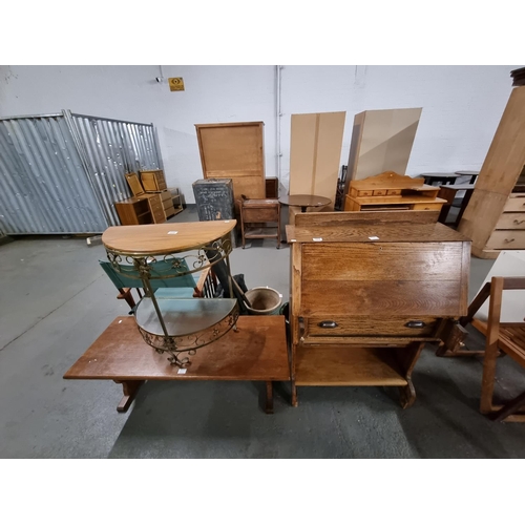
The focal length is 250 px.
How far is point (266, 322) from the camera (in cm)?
137.0
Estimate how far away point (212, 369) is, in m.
1.14
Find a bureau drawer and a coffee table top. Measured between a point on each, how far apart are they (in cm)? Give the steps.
Bureau drawer: at (369, 327), depth ≈ 104.9 cm
Coffee table top: at (205, 364), depth ≈ 116.5 cm
Difference across the image ≈ 73.9 cm
Depth difference = 116.5 - 104.9 = 11.6 cm
Distance = √(difference across the image² + depth difference²) = √(73.9² + 11.6²) = 74.8 cm
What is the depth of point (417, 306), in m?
0.97
